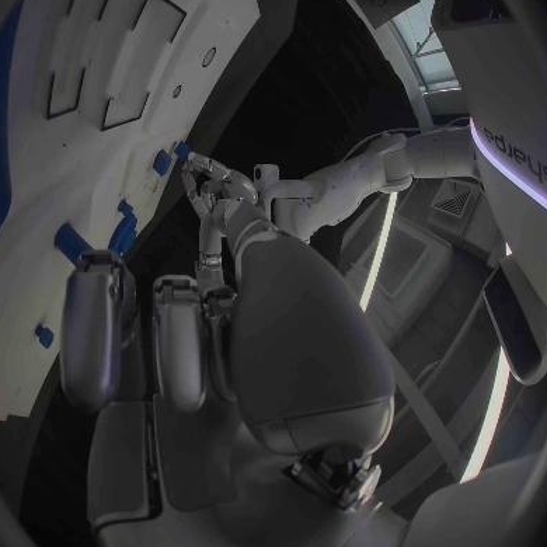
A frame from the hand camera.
Input: What's the distance to the spot at pixel column 404, row 338 from the camera position? [feet]
Output: 6 ft
Input: Please tell me the depth of the spot at pixel column 415, row 229 as seen from the camera. [feet]
Output: 7 ft
Input: Find the depth of the spot at pixel column 418, row 295. [feet]
Output: 6 ft
Input: Distance from camera to the spot at pixel column 126, row 211: does it exceed 1.2 ft?
Output: no
Input: What's the z-distance of the spot at pixel column 410, row 355 from the camera? [feet]
Output: 6 ft
Input: What distance is the spot at pixel column 404, row 251 from the camera at? [feet]
Output: 7 ft
